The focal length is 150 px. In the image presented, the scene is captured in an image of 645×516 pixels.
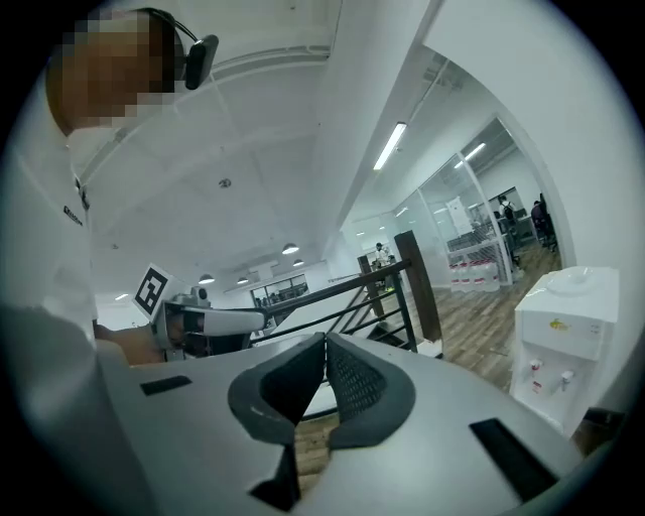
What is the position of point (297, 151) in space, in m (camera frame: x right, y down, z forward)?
(-0.544, -2.106, 2.576)

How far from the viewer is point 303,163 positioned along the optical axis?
2.942 meters

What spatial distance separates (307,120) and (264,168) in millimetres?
1282

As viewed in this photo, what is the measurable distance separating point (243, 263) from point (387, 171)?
595.2cm

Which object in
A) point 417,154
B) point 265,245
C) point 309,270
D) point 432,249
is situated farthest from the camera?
point 309,270

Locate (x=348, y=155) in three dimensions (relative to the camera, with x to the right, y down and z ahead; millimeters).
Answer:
(272, -1262, 1626)

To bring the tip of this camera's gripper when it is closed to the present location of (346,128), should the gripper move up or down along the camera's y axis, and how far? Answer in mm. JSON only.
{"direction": "up", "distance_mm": 1553}

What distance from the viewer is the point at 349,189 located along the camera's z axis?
1970mm

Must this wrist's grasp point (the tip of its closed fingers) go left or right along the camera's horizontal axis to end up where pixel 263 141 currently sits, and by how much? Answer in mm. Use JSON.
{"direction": "left", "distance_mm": 1052}

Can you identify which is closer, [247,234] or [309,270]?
[247,234]

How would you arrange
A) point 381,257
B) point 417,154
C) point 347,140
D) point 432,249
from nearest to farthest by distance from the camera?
point 347,140 → point 417,154 → point 432,249 → point 381,257

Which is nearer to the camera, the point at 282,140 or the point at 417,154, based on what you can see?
the point at 282,140

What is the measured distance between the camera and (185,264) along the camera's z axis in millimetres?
4238

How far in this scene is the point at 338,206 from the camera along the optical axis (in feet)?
8.657

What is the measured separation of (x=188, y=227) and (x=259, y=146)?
2958mm

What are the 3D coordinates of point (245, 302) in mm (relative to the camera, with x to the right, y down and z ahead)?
(-3494, 1884, 6036)

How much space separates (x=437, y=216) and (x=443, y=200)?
383mm

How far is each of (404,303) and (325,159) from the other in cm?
258.1

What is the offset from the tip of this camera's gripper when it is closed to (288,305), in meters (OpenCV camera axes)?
(-0.290, 0.320, 1.069)

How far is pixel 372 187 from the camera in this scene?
149.85 inches

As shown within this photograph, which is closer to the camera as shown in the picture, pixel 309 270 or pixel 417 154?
pixel 417 154

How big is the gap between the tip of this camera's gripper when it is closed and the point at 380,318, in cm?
131.8

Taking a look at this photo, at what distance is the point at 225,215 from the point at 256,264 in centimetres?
278.2

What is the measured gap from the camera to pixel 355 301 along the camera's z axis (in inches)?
104.94

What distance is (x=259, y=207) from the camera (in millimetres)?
3813

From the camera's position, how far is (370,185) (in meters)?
3.651

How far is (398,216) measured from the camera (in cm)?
397.7
